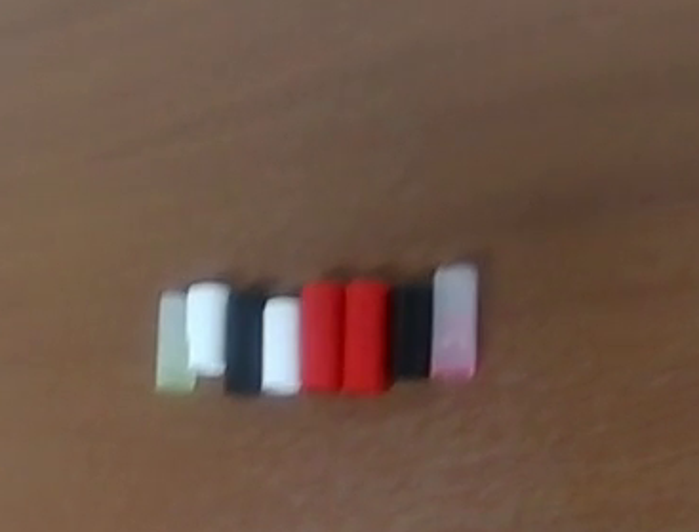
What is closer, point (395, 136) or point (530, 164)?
point (530, 164)

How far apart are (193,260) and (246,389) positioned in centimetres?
6.7

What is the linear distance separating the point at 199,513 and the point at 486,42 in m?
0.22

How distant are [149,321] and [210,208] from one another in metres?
0.05

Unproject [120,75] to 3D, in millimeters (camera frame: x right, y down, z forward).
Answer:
(-112, -94, 379)

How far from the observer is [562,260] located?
0.28 meters

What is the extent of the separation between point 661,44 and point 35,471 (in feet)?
1.04

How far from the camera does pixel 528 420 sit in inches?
10.47

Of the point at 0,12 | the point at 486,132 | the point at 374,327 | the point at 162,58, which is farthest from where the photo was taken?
the point at 0,12

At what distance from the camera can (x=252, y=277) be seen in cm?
31.9

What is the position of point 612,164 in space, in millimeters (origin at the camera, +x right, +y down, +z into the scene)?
(97, -36, 282)

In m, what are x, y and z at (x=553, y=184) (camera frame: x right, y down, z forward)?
(0.075, -0.029, 0.288)

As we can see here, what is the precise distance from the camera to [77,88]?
0.39 m

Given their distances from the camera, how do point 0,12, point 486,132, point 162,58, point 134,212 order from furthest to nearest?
point 0,12, point 162,58, point 134,212, point 486,132

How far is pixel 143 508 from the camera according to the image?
30.3 cm

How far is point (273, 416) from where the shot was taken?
0.976 ft

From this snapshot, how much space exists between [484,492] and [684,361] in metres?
0.08

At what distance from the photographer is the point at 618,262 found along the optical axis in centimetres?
27.1

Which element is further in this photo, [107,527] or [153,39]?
[153,39]

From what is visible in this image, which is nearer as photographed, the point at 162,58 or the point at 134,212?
the point at 134,212

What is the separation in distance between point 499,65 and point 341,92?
0.222ft

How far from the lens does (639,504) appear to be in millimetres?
244

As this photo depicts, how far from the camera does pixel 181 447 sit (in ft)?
1.00
